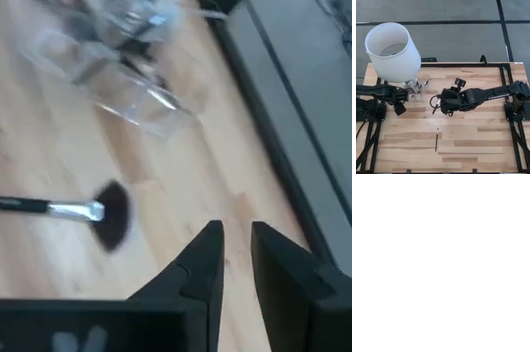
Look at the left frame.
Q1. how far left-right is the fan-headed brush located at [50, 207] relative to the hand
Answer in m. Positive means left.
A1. 0.152

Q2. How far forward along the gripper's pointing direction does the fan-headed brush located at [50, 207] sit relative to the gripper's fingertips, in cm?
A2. 16.9

